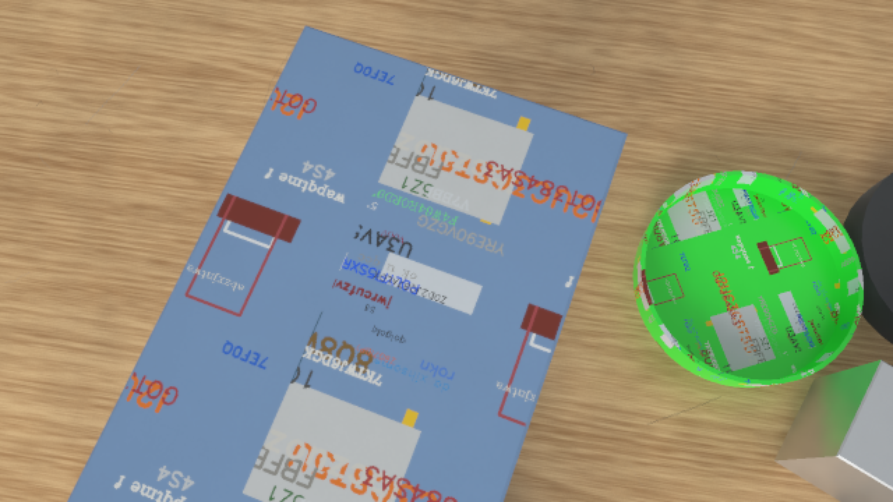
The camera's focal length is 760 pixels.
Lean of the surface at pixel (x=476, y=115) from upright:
90 deg
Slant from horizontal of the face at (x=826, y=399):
90 deg
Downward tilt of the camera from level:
73 deg
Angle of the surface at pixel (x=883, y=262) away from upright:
90 deg
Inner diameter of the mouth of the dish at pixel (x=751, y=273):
4 inches
